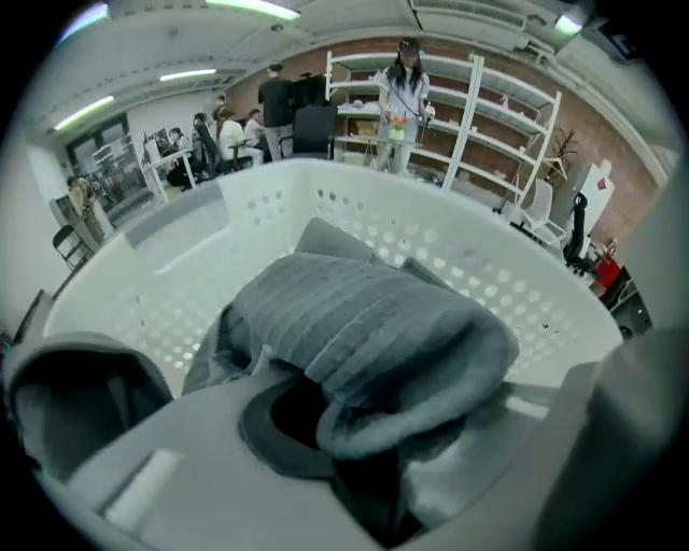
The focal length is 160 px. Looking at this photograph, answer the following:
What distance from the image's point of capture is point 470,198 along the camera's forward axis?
7.011 ft

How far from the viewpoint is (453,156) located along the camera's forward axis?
1.556 metres

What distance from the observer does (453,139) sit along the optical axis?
172.6cm

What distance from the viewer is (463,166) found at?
5.286 ft
